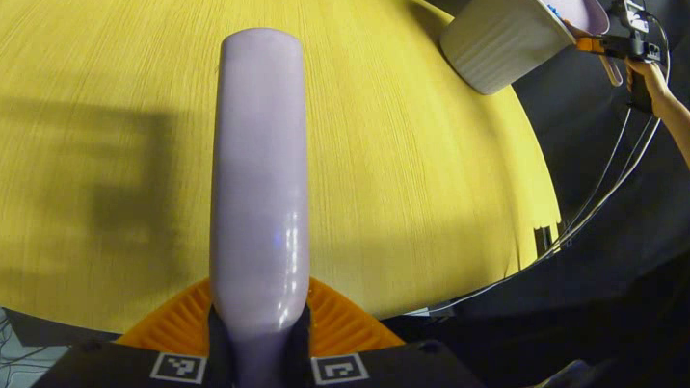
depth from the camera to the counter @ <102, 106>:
19.4 cm
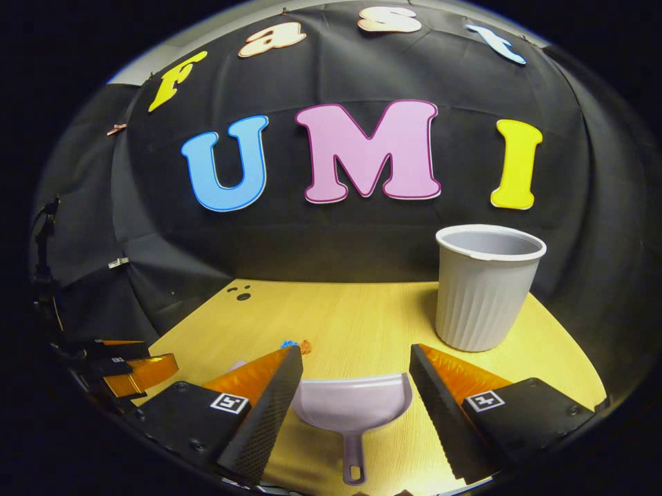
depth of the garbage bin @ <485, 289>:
27.8 cm
